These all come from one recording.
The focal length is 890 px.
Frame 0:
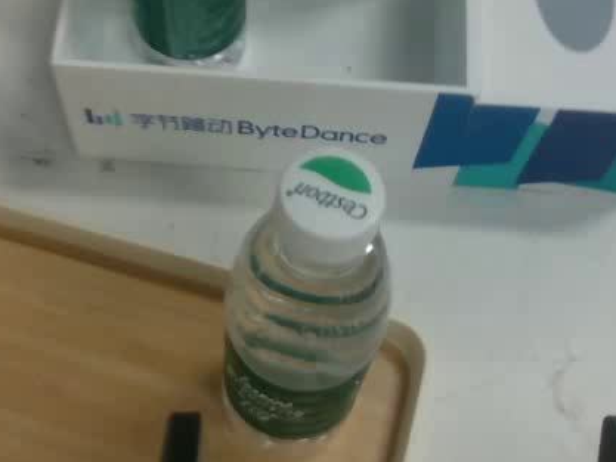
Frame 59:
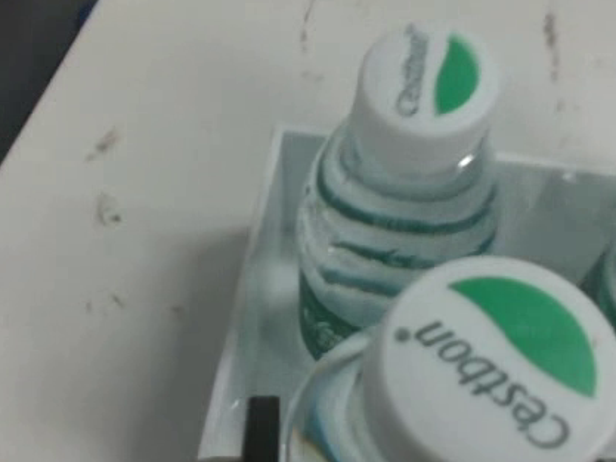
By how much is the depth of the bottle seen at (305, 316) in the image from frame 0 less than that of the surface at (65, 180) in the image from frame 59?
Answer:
110 mm.
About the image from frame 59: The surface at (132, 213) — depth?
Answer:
403 mm.
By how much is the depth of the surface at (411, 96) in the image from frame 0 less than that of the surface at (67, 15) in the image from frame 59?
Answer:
386 mm.
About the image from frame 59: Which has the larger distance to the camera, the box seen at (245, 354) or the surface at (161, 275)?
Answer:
The surface at (161, 275).
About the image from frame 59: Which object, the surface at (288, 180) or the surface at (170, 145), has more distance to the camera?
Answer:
The surface at (170, 145).
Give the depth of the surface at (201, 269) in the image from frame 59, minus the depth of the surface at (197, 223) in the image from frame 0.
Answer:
-73 mm.
